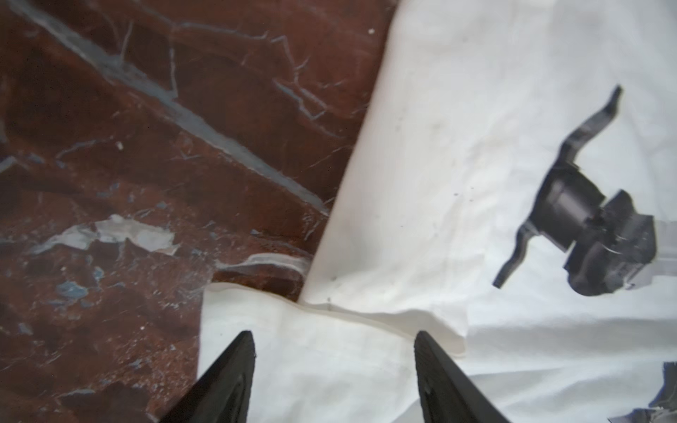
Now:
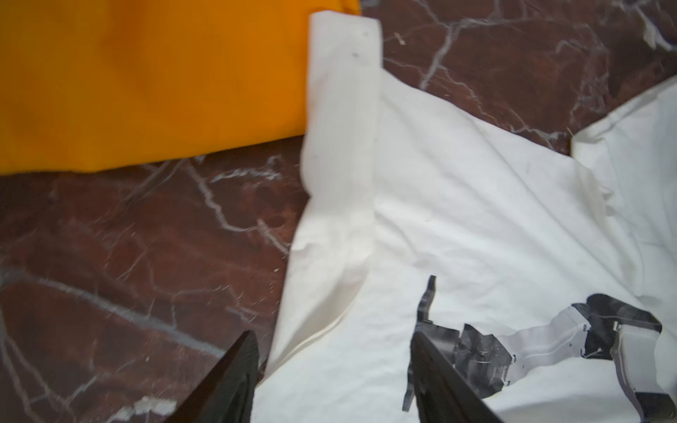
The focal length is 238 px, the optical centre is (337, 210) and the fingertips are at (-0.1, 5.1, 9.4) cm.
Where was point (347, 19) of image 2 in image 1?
out of view
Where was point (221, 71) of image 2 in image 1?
out of view
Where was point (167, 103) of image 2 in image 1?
out of view
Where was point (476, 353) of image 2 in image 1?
[609, 236]
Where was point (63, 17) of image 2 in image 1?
out of view
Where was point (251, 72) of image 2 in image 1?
out of view
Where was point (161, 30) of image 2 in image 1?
out of view
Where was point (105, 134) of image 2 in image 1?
out of view
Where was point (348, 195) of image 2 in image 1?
out of view
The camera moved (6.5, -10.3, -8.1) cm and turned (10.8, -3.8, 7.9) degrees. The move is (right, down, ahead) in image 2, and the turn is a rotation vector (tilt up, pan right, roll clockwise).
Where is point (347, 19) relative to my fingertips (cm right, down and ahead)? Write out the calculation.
In image 1: out of view, so can't triangulate
Depth by eye ≈ 16.9 cm
Right of the camera ≈ 0.7 cm
Down from the camera ≈ -12.7 cm
Offset = (right, down, depth) − fingertips = (0.7, -12.7, 16.9) − (-0.1, 5.1, 9.4) = (0.8, -17.8, 7.5) cm
Between the fingers? no
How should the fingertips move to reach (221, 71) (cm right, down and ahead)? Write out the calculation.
In image 1: out of view, so can't triangulate
Depth by eye ≈ 16.0 cm
Right of the camera ≈ -7.8 cm
Down from the camera ≈ -8.8 cm
Offset = (right, down, depth) − fingertips = (-7.8, -8.8, 16.0) − (-0.1, 5.1, 9.4) = (-7.7, -13.9, 6.6) cm
Between the fingers? no
